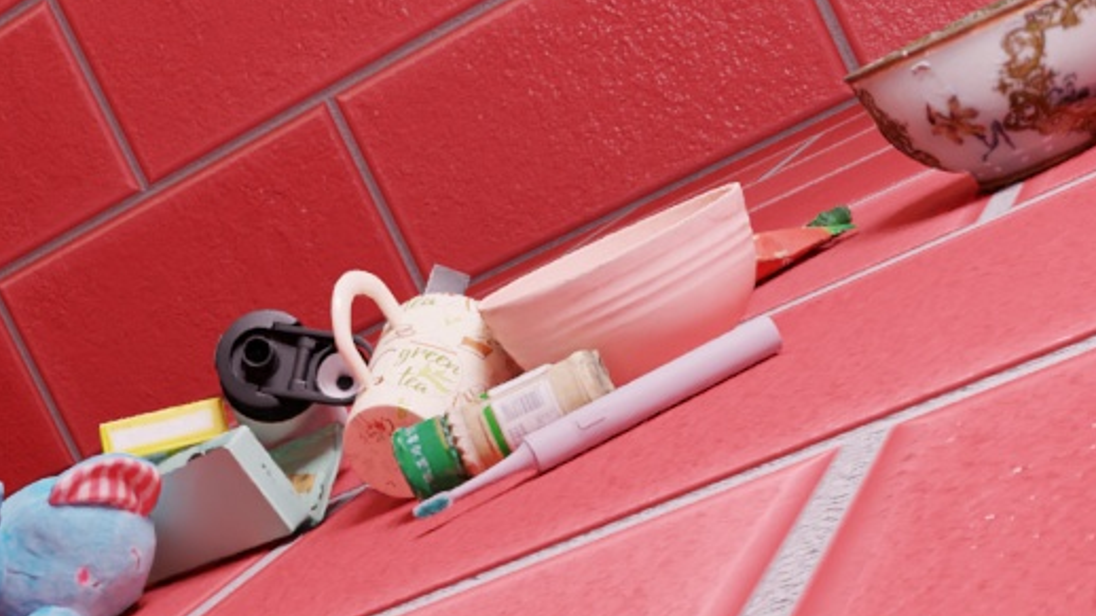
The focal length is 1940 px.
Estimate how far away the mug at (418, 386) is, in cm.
102.8
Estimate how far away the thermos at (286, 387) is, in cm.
121.4
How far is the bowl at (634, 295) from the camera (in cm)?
100.4
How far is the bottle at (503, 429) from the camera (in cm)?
94.1
